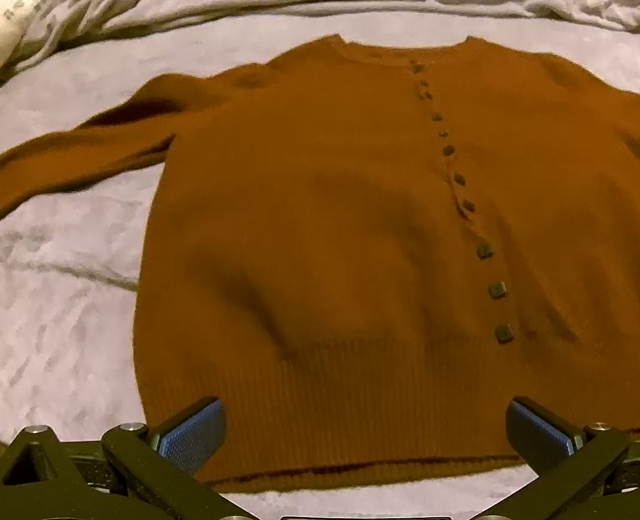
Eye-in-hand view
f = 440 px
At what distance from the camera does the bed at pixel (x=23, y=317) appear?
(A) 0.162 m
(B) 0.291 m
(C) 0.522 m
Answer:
(B)
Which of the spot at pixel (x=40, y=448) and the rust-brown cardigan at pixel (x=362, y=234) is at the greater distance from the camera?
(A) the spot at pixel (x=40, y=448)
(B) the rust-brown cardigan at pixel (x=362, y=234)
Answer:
(B)
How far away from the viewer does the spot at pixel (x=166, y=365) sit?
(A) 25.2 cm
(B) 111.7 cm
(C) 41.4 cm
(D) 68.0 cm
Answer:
(A)
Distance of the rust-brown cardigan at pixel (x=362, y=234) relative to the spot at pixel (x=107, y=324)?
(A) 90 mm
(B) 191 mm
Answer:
(B)
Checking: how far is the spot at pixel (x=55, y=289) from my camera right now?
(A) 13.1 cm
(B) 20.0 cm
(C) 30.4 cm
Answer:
(C)
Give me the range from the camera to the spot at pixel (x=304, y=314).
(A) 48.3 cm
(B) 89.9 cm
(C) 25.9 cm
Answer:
(C)
